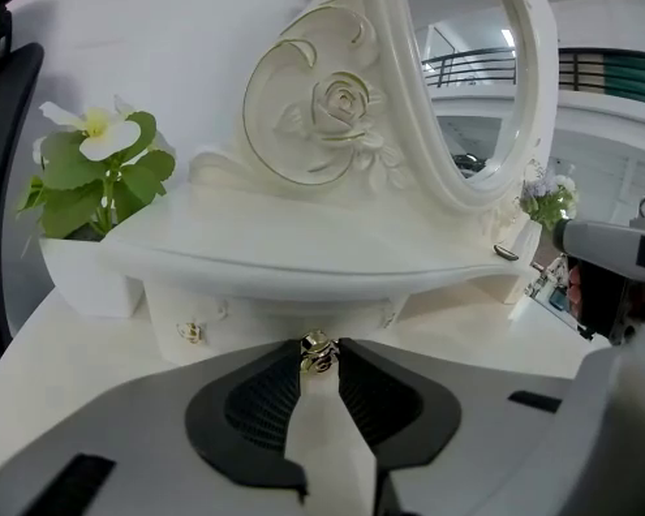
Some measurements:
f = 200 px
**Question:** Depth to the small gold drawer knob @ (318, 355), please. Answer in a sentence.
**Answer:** Its depth is about 10.5 centimetres.

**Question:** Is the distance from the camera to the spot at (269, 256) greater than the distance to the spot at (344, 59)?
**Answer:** nope

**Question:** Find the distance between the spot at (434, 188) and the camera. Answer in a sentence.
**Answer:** The spot at (434, 188) sits about 24.4 centimetres away.

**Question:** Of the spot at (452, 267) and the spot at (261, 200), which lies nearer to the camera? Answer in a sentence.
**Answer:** The spot at (452, 267) is nearer the lens.

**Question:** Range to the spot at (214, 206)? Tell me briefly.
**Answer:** 12.2 centimetres or so.

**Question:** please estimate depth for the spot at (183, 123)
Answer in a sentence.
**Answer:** The depth is 12.2 centimetres.

